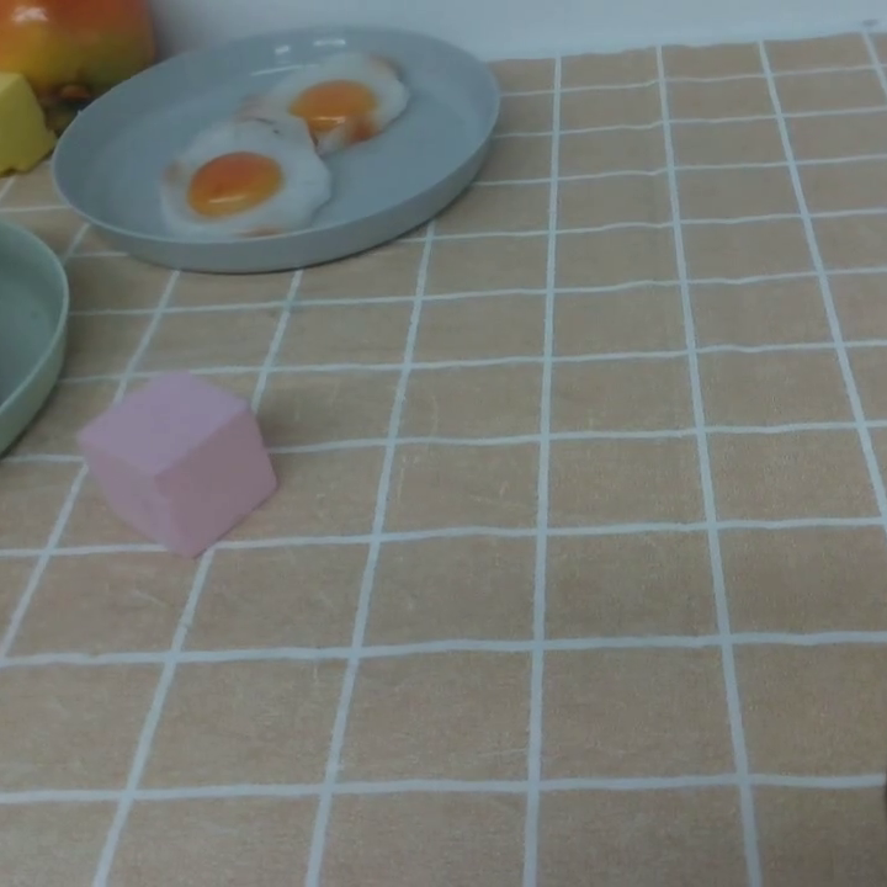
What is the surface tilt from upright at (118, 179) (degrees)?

77 degrees

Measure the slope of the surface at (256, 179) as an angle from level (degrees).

16 degrees

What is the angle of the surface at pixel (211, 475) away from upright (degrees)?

0 degrees

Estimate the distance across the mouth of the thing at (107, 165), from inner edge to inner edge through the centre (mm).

163 millimetres

